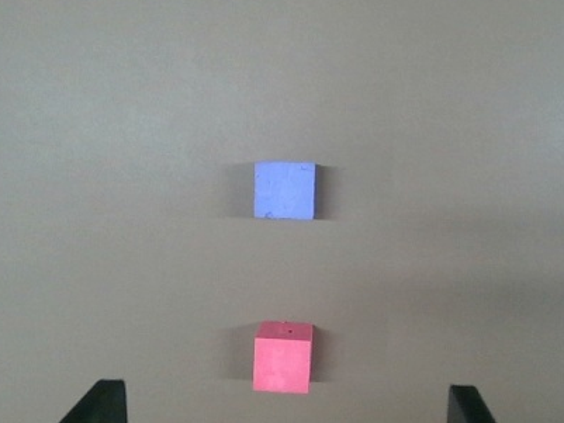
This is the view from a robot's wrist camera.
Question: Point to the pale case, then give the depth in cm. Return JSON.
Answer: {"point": null, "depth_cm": null}

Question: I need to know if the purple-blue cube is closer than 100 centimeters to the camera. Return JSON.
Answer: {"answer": true}

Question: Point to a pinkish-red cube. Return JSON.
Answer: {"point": [283, 359]}

